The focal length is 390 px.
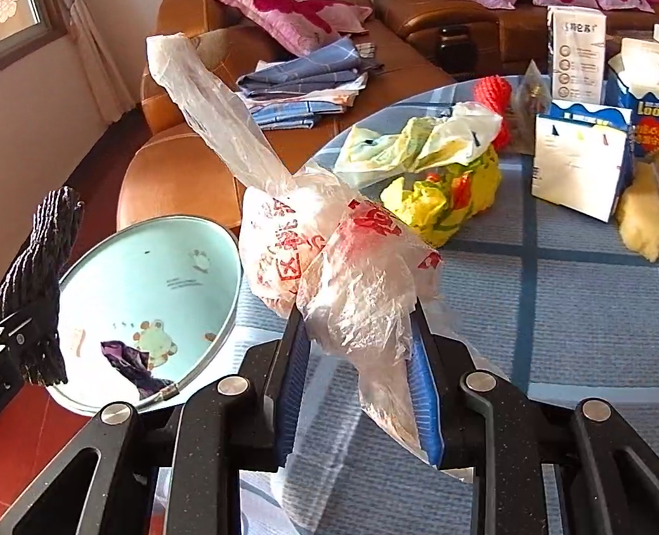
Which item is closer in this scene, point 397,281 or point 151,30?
point 397,281

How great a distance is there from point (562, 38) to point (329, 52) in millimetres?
920

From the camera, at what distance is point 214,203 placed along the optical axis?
35.28 inches

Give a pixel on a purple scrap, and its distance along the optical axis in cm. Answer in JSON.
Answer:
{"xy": [127, 358], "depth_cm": 38.0}

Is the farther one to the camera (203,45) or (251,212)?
(203,45)

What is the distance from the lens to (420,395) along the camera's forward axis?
86mm

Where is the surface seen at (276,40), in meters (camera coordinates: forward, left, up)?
(1.334, 0.220, 0.872)

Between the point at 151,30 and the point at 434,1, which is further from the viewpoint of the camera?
the point at 151,30

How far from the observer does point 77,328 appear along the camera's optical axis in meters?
0.348

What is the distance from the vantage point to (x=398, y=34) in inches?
62.19

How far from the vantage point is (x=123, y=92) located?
2.265 metres

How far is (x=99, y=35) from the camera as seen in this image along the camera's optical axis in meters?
1.934

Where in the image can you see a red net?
(493, 95)

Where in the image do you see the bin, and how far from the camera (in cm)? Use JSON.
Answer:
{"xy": [153, 279], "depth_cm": 42.1}

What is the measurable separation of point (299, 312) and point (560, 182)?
0.800ft

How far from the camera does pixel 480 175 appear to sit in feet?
0.869

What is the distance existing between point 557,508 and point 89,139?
2691mm

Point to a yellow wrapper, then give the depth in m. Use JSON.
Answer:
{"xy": [437, 191], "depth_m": 0.224}

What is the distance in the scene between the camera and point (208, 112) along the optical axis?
0.372 ft

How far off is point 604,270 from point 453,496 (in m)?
0.178

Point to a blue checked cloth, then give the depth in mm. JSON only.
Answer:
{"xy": [640, 337], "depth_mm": 179}

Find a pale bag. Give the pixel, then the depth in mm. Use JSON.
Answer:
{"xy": [412, 140], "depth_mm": 274}

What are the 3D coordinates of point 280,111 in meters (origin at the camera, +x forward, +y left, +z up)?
(0.926, 0.128, 0.387)
